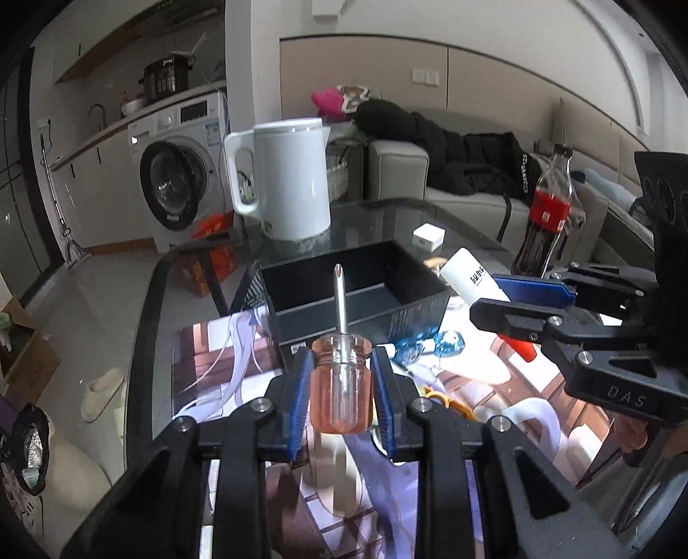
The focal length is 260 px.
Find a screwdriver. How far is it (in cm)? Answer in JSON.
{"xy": [341, 387], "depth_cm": 10.1}
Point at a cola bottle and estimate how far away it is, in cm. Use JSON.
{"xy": [546, 219], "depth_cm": 28.1}
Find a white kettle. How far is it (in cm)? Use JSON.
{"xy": [288, 181], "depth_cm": 43.4}
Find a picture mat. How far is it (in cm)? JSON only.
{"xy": [224, 370], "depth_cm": 26.0}
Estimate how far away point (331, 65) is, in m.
1.173
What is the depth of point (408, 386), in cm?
8.9
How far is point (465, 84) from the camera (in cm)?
117.7
